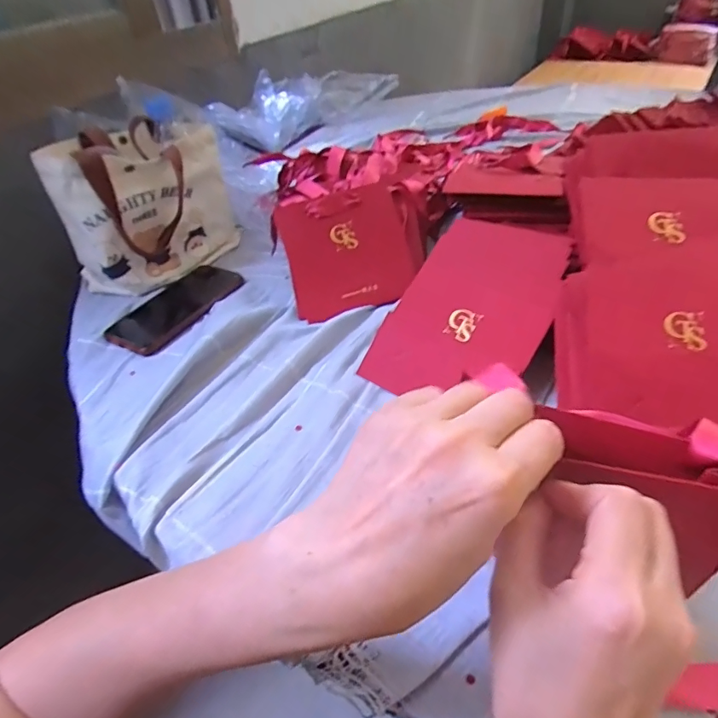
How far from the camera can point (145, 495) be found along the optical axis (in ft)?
1.256

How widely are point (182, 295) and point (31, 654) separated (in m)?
0.450

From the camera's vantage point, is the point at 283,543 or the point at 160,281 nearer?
the point at 283,543

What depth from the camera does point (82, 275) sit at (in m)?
0.628

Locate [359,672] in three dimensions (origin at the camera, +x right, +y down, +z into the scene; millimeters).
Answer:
(0, 181, 276)

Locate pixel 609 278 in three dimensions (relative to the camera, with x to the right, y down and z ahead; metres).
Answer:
(0.202, -0.065, 0.385)

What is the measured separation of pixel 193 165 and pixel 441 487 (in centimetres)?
55.6

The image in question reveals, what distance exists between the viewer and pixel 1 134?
1.679 ft

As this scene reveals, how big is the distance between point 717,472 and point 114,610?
291 millimetres

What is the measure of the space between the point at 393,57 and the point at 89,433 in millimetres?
1684

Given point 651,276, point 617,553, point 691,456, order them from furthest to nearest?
point 651,276 → point 691,456 → point 617,553

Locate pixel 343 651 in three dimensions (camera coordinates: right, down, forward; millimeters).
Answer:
(-9, 175, 287)

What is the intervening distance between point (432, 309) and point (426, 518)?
31.5 cm

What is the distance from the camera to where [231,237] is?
27.31 inches

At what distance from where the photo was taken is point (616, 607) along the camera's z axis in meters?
0.159

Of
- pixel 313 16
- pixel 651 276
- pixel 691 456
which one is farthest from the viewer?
pixel 313 16

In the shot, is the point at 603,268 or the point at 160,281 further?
the point at 160,281

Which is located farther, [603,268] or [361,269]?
[361,269]

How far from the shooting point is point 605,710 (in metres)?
0.164

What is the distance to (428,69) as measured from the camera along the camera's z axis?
71.68 inches

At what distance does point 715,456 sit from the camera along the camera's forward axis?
0.682 feet

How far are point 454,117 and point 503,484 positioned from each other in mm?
1184

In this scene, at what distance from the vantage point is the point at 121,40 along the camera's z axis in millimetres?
785
